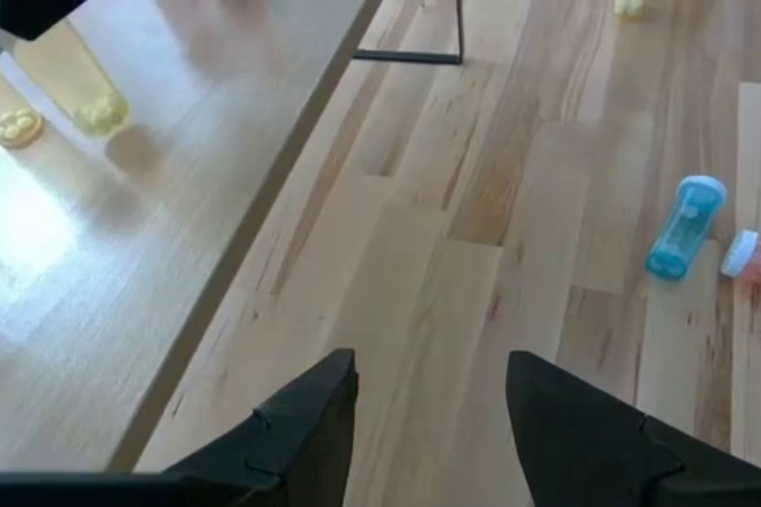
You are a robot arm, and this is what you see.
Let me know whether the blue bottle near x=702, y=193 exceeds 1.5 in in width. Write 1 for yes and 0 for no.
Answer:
0
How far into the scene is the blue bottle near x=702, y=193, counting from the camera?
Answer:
Its depth is about 296 mm.
